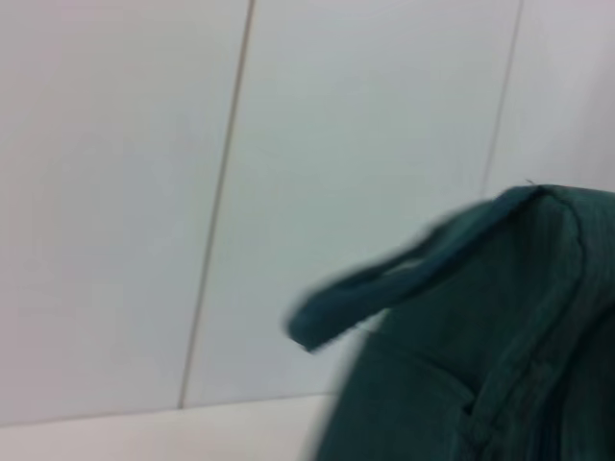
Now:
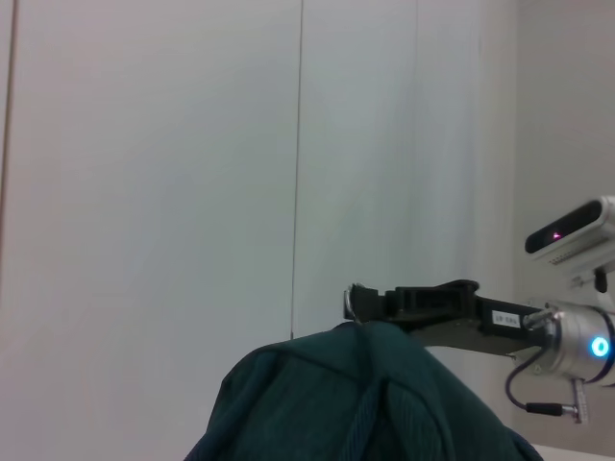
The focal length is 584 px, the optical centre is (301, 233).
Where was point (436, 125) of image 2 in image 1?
out of view
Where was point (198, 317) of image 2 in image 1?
[386, 233]
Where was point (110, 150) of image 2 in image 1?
[335, 57]
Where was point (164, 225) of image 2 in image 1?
[370, 138]
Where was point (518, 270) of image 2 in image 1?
out of view
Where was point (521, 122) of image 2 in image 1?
out of view
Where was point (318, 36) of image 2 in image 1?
out of view
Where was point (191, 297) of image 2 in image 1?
[383, 213]
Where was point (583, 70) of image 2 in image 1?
out of view
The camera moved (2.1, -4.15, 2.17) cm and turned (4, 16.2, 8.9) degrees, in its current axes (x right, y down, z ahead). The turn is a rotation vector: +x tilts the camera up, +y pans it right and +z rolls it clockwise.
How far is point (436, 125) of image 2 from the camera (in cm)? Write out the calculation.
In image 1: out of view, so can't triangulate
Estimated depth ~ 111.5 cm
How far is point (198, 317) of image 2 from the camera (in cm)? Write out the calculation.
In image 1: (386, 233)
Lens distortion: small
Without the rotation = (386, 233) rotated by (-4, -16.2, -8.9) degrees = (223, 274)
Parallax in y = 274 - 317 = -43 px
Pixels from centre = 274 - 233 = 41 px
Depth = (focal length * move down - pixels from centre * move ahead) / parallax = (584 * (-4.15) - 41 * 2.17) / (-43) = (-2423.6 - 88.97) / (-43) = -2512.57 / (-43) = 58.4 cm
